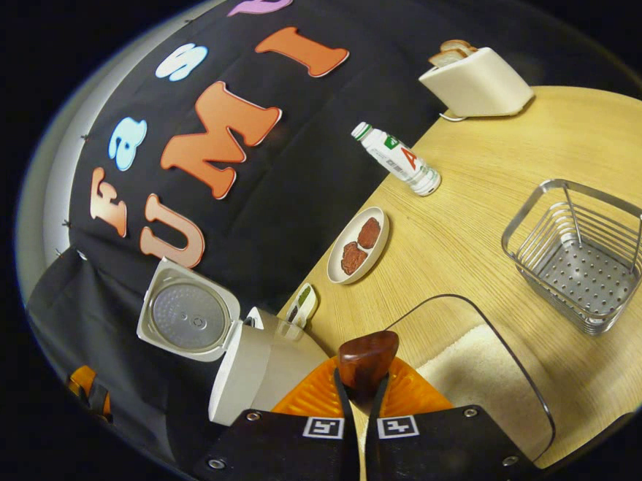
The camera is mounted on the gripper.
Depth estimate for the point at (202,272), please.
Roughly 0.855 m.
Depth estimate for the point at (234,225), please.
Roughly 0.764 m.
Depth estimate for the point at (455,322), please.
Roughly 0.205 m.
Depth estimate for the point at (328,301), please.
Roughly 0.528 m.
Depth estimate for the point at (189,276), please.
Roughly 0.453 m.
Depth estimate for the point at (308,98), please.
Roughly 0.569 m.
